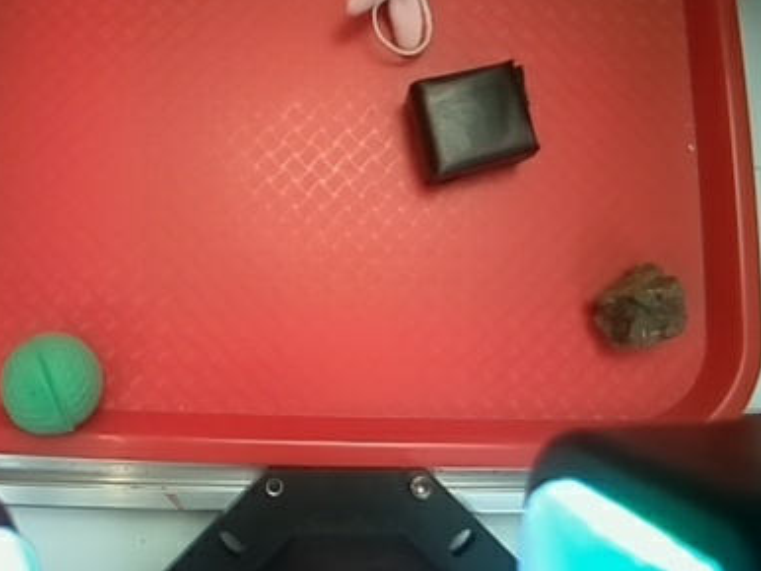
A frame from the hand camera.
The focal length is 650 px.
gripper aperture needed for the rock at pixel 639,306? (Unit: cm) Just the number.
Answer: 3.8
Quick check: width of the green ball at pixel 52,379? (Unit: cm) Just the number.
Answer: 3.9
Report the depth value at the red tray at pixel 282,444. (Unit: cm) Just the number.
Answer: 26.3
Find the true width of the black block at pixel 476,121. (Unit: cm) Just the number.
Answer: 4.9
